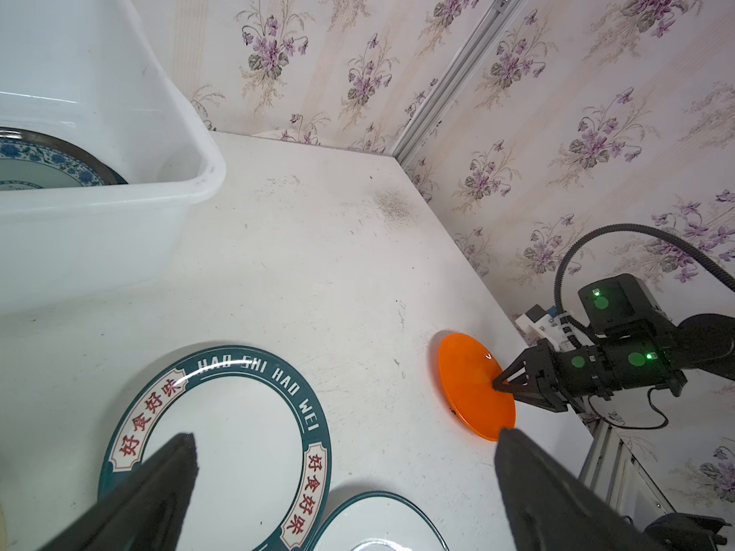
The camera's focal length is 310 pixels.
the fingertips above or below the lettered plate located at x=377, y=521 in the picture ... above
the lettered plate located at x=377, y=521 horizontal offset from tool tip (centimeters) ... right 2.7
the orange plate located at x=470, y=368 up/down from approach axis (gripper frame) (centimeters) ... down 25.7
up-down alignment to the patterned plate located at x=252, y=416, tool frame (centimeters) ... down 15.8
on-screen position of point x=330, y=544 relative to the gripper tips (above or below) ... below
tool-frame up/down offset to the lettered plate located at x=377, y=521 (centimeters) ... down 24.1
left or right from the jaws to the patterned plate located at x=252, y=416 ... left
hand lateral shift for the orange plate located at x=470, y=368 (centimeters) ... right 18.9
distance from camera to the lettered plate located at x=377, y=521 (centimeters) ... 29.2
